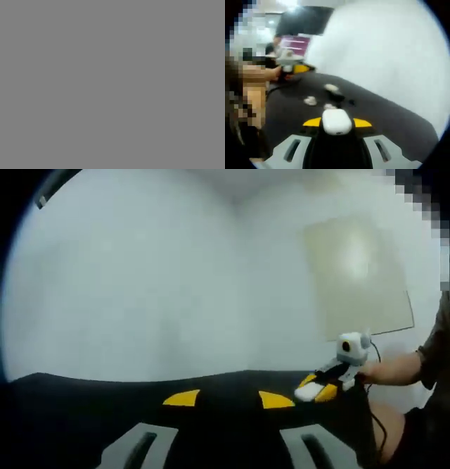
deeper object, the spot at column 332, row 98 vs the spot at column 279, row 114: The spot at column 332, row 98
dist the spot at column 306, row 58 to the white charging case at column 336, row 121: 212.2 centimetres
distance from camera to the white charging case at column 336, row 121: 9.3 centimetres
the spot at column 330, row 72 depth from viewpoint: 106.5 centimetres
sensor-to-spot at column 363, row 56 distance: 67.6 centimetres
